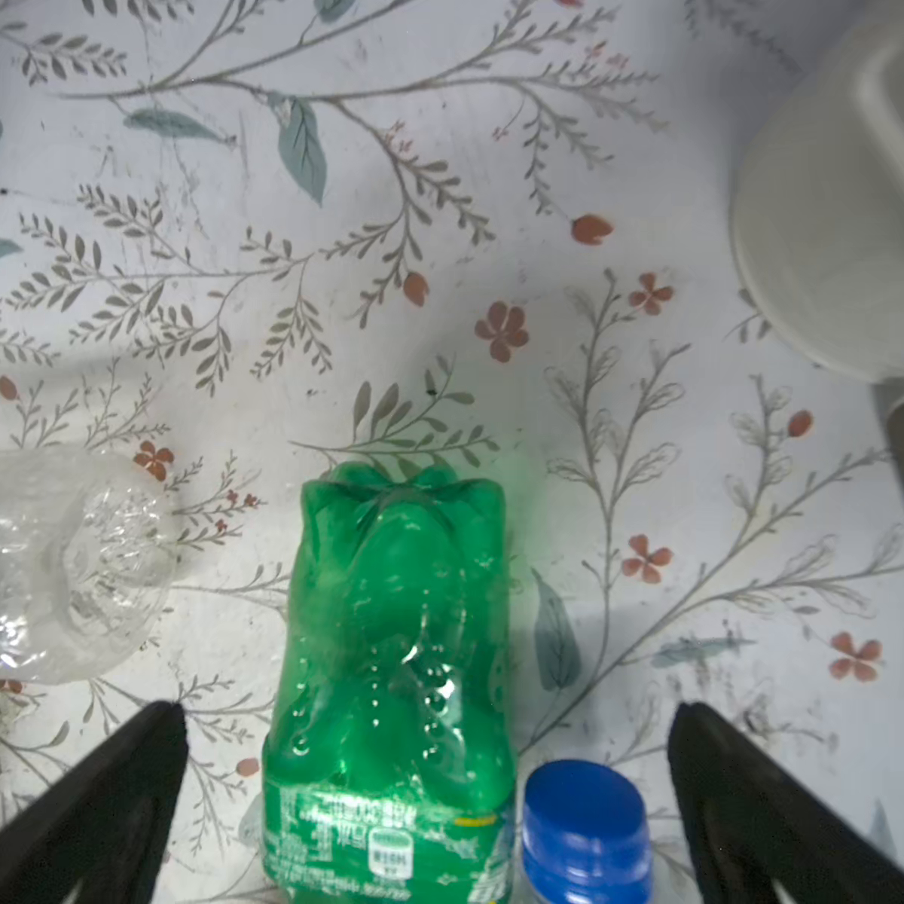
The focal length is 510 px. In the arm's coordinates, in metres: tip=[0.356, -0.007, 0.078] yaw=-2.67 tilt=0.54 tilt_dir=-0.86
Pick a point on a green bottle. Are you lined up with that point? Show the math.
Green bottle: pixel (387, 748)
Going straight down, the gripper lands at: (435, 683)
Error right in the picture ≈ -0.010 m
Error up in the picture ≈ -0.014 m
Picture right, in the arm's axes = (cos(yaw), sin(yaw)) = (cos(-2.67), sin(-2.67)) = (-0.891, -0.454)
Picture up, in the arm's axes = (-sin(yaw), cos(yaw)) = (0.454, -0.891)
Move = error right × picture right + error up × picture up = -0.010 × (-0.891, -0.454) + (-0.014) × (0.454, -0.891) = (0.003, 0.017) m
Target = tip + move = (0.356, -0.007) + (0.003, 0.017) = (0.359, 0.010) m
Length of the move = √(0.003² + 0.017²) = 0.017 m
Lined up (within 0.02 m)? 0.017 < 0.02, so yes
